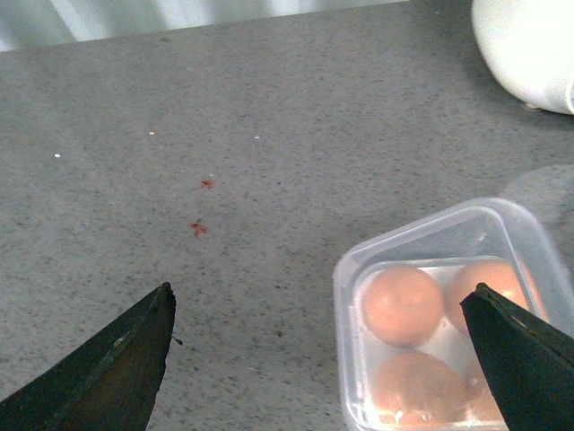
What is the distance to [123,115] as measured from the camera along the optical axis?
40.0 centimetres

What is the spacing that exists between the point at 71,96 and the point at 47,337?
1.030 ft

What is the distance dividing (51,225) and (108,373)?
0.997 feet

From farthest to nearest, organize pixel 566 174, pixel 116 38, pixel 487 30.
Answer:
pixel 116 38, pixel 487 30, pixel 566 174

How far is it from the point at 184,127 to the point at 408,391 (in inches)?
12.57

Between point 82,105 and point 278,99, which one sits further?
point 82,105

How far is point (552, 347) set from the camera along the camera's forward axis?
0.073 metres

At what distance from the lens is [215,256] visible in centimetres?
27.6

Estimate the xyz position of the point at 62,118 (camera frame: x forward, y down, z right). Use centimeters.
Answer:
(41.2, -11.8, -26.0)

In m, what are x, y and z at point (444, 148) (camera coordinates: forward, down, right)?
(0.313, -0.063, 0.139)

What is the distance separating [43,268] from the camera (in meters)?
0.290

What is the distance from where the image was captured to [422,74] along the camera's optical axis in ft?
1.236

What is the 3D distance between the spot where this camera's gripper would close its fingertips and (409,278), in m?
0.097

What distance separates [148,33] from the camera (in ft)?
1.657

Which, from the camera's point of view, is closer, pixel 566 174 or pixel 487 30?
pixel 566 174

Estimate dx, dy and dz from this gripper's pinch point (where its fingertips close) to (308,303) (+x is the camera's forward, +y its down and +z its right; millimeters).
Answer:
(143, 35, 6)

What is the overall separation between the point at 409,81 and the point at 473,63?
73mm

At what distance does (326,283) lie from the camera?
0.826 ft

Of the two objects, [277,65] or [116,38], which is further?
[116,38]

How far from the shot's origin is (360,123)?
1.126 ft

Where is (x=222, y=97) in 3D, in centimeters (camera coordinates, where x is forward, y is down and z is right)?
(39.6, -13.7, -7.0)

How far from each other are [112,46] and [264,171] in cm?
34.9

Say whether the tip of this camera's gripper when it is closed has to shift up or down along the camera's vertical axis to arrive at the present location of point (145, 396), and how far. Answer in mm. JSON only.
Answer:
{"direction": "down", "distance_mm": 20}

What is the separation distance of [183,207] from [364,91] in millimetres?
219

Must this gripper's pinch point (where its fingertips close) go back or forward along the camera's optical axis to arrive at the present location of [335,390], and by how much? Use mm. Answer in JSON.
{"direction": "forward", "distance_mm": 110}

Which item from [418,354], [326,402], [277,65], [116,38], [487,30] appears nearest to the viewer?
[418,354]

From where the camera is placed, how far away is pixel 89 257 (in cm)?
29.0
